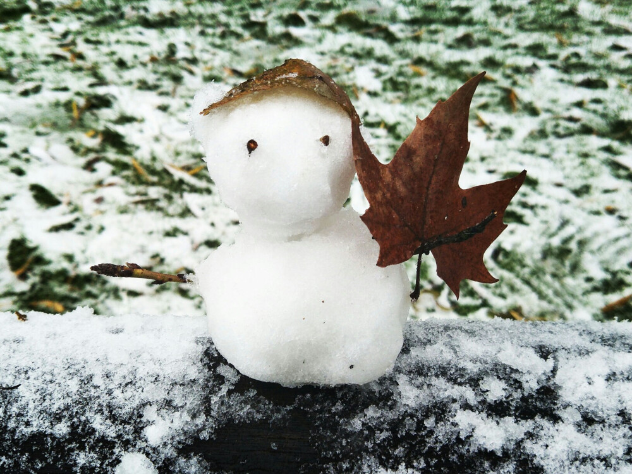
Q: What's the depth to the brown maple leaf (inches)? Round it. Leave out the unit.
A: 11
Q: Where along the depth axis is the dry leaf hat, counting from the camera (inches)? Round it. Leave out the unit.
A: 11
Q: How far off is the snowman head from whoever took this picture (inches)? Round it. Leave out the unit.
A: 11
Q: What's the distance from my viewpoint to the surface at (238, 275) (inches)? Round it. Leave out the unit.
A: 12
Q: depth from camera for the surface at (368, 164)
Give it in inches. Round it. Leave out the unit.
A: 11
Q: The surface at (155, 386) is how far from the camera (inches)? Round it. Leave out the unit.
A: 12
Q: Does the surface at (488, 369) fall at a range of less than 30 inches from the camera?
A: yep
